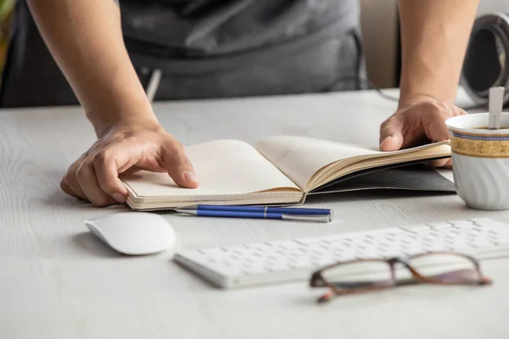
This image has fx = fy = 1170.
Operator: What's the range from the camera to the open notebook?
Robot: 112.5 centimetres
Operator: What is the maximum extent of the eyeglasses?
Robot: 12.4 centimetres
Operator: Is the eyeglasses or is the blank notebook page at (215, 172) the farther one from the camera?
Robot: the blank notebook page
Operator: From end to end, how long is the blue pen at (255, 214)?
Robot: 13.5 centimetres
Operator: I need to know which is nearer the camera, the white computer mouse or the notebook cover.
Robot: the white computer mouse
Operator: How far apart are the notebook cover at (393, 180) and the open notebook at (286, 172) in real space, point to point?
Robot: 10.4 centimetres
